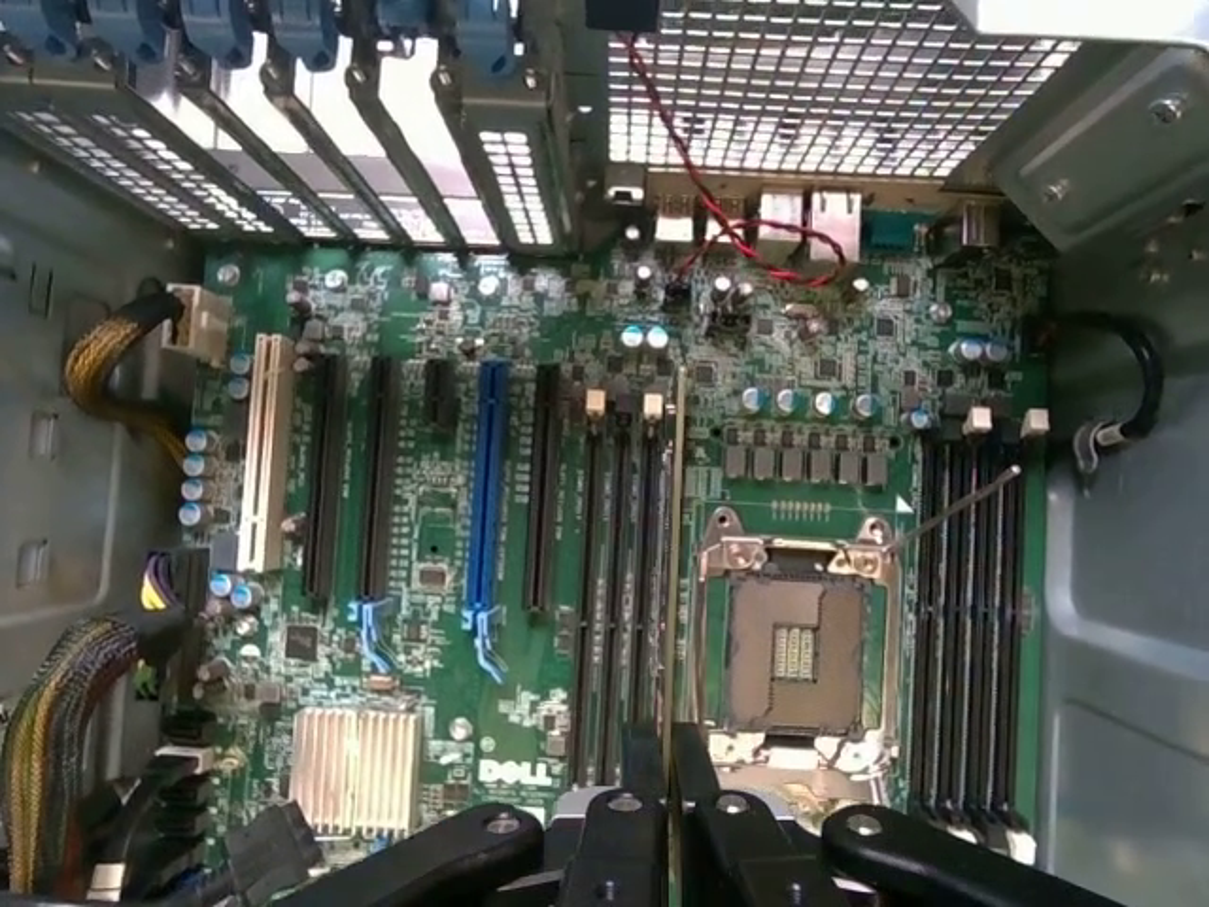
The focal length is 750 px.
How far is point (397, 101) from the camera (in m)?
0.181
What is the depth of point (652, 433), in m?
0.272
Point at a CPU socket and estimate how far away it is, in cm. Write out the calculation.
Pixel: (794, 652)
Opposite edges: (686, 655), (899, 666)
Size in pixels = sqrt((899 - 686)^2 + (666 - 655)^2) = 213 px
Actual size: about 7.9 cm
Depth = focal length * actual size / size in pixels = 750 * 7.9 / 213 = 27.8 cm
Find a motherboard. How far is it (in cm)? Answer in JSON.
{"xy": [475, 626], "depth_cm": 26.3}
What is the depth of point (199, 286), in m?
0.286
